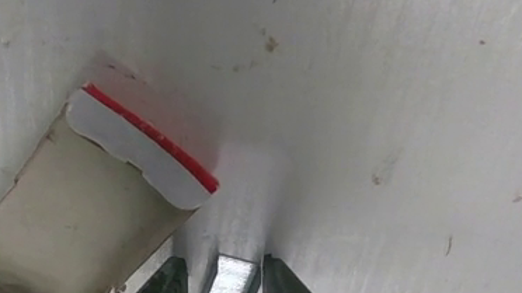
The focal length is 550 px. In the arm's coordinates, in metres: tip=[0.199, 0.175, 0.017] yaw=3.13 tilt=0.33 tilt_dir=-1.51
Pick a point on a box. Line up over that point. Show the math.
Box: pixel (108, 187)
Where the gripper would land: (225, 268)
Gap right in the image ≈ -0.029 m
Gap up in the image ≈ 0.026 m
Image right, in the arm's axes = (cos(yaw), sin(yaw)) = (cos(3.13), sin(3.13)) = (-1.000, 0.012)
Image up, in the arm's axes = (-sin(yaw), cos(yaw)) = (-0.012, -1.000)
Move = gap right × image right + gap up × image up = -0.029 × (-1.000, 0.012) + 0.026 × (-0.012, -1.000) = (0.029, -0.026) m
Target = tip + move = (0.199, 0.175) + (0.029, -0.026) = (0.228, 0.149) m
Distance to move = √(0.029² + (-0.026)²) = 0.039 m
Already lined up (within 0.02 m)? 0.039 ≥ 0.02, so no
